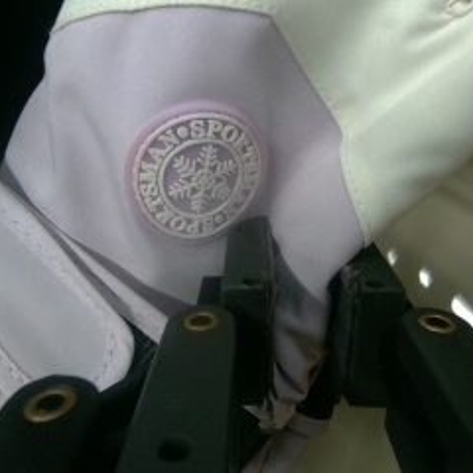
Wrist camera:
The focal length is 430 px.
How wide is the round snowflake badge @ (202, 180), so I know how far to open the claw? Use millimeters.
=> ~27 mm.
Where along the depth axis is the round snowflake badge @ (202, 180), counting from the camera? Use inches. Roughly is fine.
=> ~3 in.
